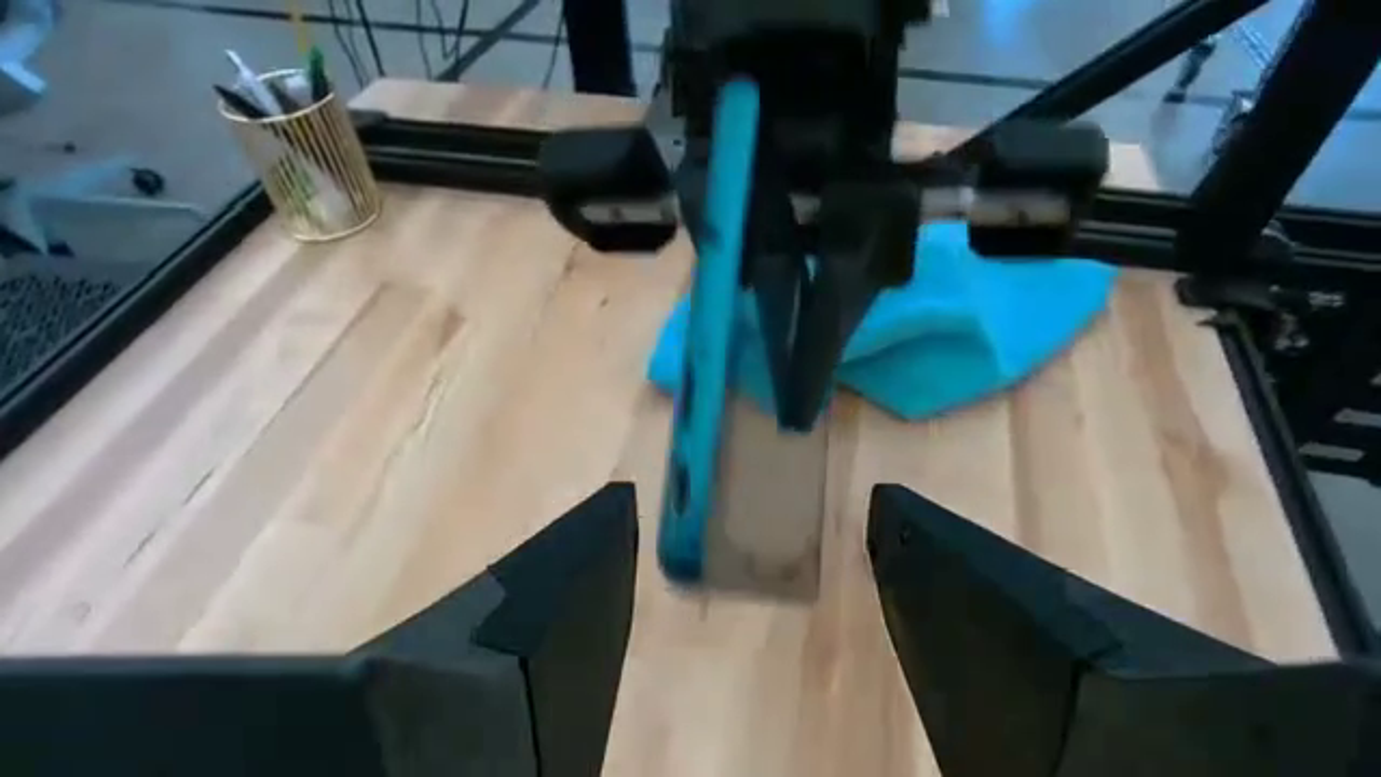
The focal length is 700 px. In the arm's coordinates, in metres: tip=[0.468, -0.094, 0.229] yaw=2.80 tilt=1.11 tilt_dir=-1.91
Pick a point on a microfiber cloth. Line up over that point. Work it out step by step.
Microfiber cloth: pixel (956, 333)
Spot straight below the gripper: below the image
Error right in the image ≈ 0.140 m
Error up in the image ≈ 0.246 m
Image right, in the arm's axes = (cos(yaw), sin(yaw)) = (cos(2.80), sin(2.80)) = (-0.942, 0.335)
Image up, in the arm's axes = (-sin(yaw), cos(yaw)) = (-0.335, -0.942)
Move = error right * image right + error up * image up = 0.140 * (-0.942, 0.335) + 0.246 * (-0.335, -0.942) = (-0.214, -0.185) m
Goal = tip + move = (0.468, -0.094) + (-0.214, -0.185) = (0.254, -0.279) m
Distance to move = sqrt((-0.214)^2 + (-0.185)^2) = 0.283 m
Lined up before the move (within 0.02 m)? 0.283 >= 0.02, so no
